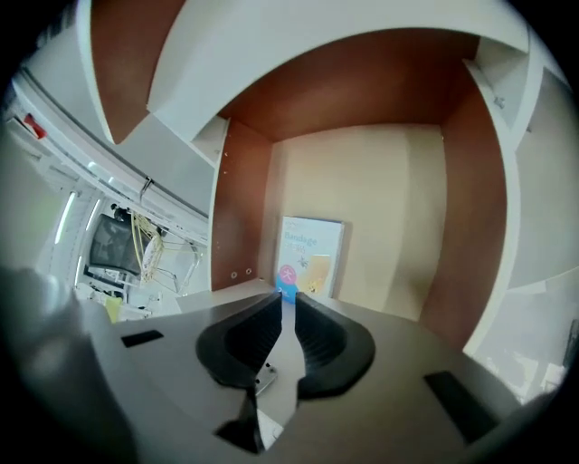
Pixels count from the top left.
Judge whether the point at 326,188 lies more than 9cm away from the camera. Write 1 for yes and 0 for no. 1
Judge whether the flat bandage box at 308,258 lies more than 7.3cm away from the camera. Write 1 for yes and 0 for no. 1
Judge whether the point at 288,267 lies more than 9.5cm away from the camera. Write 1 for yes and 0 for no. 1
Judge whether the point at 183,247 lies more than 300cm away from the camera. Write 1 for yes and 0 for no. 0
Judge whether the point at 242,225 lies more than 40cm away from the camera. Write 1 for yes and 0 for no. 0
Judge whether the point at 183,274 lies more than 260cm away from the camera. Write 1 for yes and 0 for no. 0
